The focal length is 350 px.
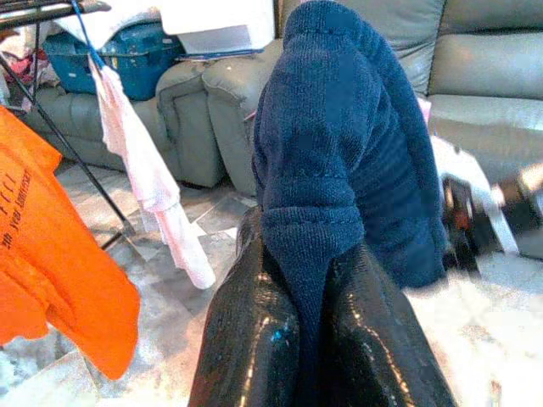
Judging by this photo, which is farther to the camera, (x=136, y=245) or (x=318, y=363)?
(x=136, y=245)

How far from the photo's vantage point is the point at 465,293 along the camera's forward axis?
1062 mm

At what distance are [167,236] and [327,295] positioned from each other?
0.92 m

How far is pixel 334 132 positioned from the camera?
0.07 metres

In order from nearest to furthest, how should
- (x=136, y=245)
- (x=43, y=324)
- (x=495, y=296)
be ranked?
(x=43, y=324)
(x=495, y=296)
(x=136, y=245)

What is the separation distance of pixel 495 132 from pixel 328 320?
1130 mm

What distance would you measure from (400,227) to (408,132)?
0.126 feet

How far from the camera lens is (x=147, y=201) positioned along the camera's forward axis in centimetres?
83.5

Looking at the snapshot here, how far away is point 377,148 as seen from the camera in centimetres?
11.4

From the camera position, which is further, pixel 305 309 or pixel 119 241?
pixel 119 241

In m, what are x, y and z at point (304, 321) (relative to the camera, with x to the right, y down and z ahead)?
(0.006, 0.022, 0.062)

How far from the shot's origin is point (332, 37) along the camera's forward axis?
82 millimetres

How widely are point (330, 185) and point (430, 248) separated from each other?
0.278 feet

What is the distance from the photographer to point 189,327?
103.4cm

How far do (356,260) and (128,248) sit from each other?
1416 millimetres

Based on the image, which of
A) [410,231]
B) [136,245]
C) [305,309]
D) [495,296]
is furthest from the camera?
[136,245]

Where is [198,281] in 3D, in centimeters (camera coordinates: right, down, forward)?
(-23.6, 24.8, 106.2)

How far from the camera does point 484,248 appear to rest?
0.798 ft

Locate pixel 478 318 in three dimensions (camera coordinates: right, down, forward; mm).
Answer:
(606, 346, 996)

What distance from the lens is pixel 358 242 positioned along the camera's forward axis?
7.0 cm

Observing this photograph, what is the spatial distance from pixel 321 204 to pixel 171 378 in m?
1.01

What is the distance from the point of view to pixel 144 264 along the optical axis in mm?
1262

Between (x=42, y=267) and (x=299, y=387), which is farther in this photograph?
(x=42, y=267)
